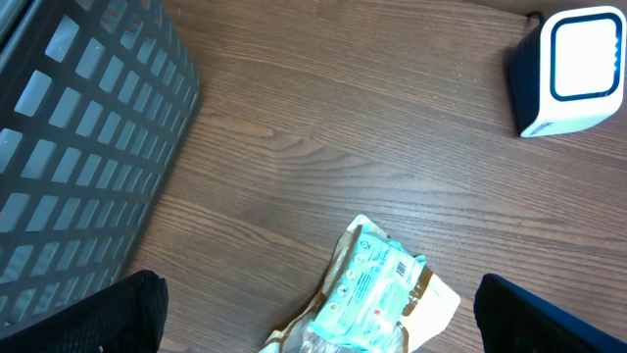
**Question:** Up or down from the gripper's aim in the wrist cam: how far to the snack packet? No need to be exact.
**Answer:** 19 cm down.

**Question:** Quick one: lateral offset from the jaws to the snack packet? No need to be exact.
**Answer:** 7 cm to the right.

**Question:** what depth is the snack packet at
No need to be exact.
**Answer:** 33 cm.

